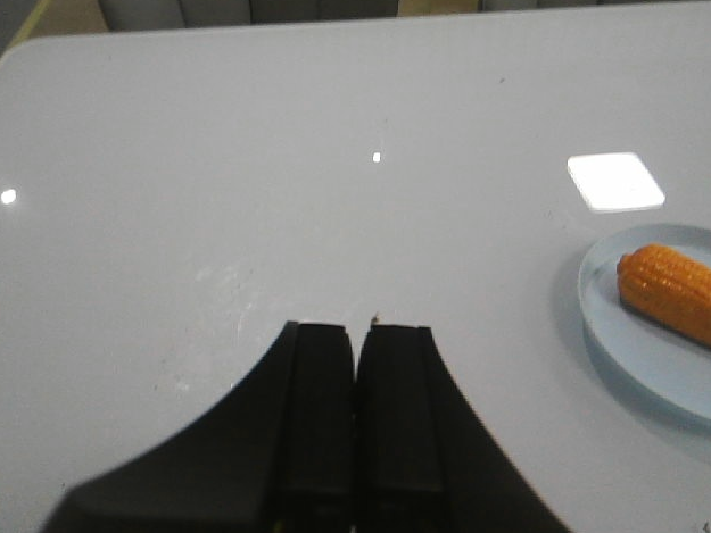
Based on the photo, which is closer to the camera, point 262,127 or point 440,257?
point 440,257

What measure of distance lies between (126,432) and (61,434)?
0.136 feet

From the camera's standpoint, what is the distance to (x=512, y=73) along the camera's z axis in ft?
2.27

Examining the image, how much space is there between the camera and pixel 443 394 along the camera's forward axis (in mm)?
94

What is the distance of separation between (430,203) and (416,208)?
15 mm

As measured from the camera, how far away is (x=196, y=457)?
0.07m

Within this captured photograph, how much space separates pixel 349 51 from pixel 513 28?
0.24 m

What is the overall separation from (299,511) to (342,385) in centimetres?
2.5

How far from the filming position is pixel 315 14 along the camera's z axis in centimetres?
99.4

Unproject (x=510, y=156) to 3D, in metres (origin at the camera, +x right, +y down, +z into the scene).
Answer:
(0.161, -0.115, 0.576)

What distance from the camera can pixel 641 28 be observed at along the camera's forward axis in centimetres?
77.1

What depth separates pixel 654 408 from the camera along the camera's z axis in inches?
15.02

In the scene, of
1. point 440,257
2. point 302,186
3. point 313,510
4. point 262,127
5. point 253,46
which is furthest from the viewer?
point 253,46

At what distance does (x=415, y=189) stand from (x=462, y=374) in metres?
0.21

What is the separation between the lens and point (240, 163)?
57.2 cm

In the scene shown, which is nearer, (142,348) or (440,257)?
(142,348)

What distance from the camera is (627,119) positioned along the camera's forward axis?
621mm

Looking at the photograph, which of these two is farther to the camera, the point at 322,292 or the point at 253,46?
the point at 253,46

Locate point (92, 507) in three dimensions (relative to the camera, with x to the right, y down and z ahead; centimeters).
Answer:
(-2.8, 2.6, 6.2)

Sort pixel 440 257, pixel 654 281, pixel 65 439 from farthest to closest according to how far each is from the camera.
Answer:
1. pixel 440 257
2. pixel 654 281
3. pixel 65 439

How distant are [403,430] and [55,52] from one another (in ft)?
2.71

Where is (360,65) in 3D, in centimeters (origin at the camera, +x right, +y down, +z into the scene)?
(0.6, -25.9, 70.9)

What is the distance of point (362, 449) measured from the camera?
8.3cm
